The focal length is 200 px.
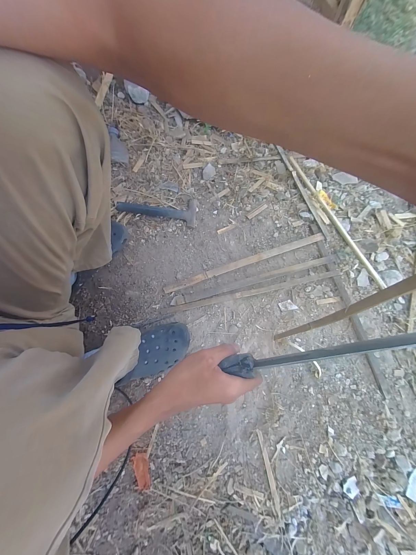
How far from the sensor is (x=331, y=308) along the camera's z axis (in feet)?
1.921

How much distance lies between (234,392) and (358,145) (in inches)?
11.18

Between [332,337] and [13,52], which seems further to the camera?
[332,337]

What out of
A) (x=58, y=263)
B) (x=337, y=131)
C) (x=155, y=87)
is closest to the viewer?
(x=337, y=131)

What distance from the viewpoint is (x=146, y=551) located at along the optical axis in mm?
457

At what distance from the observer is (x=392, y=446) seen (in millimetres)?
498

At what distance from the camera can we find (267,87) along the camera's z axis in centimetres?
13.0

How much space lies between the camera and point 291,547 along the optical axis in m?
0.453

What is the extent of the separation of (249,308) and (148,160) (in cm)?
55.8

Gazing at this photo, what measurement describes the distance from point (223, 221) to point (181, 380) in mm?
489

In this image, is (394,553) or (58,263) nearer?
(58,263)

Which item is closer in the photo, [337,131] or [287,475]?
[337,131]

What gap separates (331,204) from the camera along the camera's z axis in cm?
63.6

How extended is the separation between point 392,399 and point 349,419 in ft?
0.418

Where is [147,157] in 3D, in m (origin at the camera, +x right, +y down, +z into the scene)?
(-0.193, -0.382, 0.646)

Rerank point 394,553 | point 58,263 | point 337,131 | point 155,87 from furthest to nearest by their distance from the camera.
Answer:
point 394,553 → point 58,263 → point 155,87 → point 337,131

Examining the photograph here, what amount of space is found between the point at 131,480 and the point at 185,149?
2.994 feet

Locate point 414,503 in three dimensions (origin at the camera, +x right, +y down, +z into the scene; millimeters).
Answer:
(476, 520, 467)

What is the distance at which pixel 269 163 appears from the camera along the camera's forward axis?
666 mm

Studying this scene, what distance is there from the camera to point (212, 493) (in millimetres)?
458

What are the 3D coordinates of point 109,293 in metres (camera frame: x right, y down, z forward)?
(-0.278, 0.044, 0.574)

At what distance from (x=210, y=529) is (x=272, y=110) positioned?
76.5 cm

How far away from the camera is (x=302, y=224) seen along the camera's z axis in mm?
628
